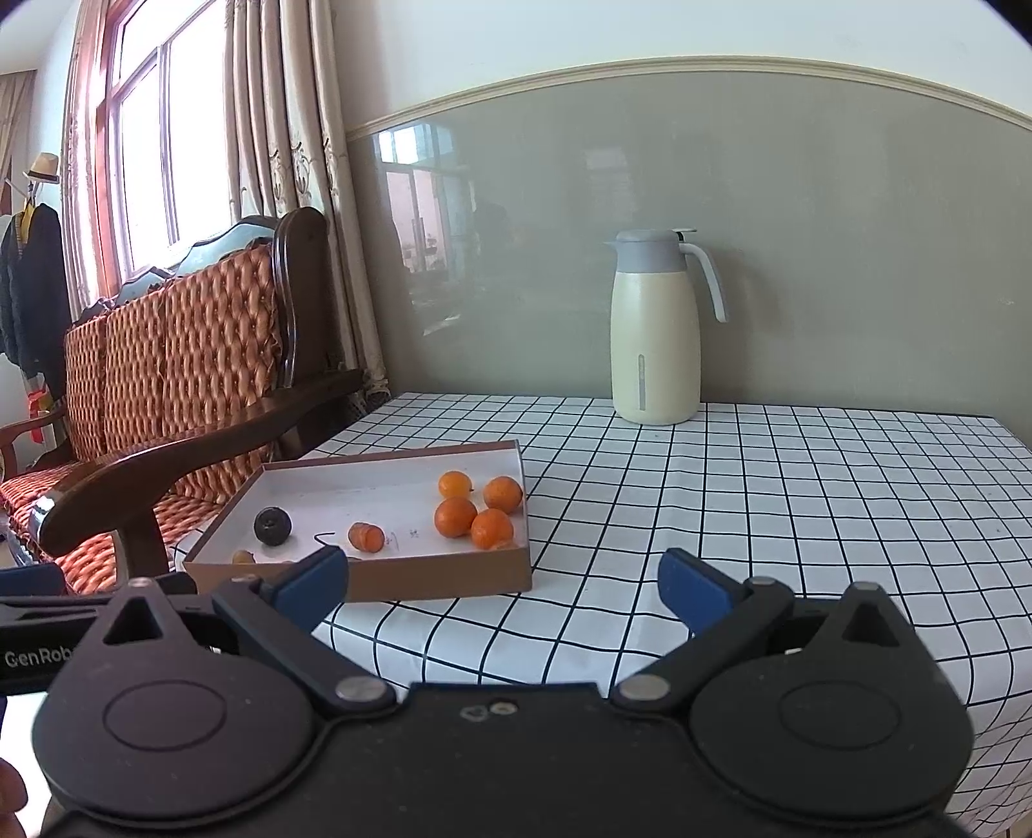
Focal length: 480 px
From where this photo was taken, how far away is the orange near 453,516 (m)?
0.450 m
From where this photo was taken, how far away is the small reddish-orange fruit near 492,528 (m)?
0.432 m
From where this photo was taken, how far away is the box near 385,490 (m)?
0.573 m
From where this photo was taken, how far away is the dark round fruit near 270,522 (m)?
0.473 m
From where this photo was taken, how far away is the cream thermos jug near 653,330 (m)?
0.620 m
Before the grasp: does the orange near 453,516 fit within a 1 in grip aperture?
nope
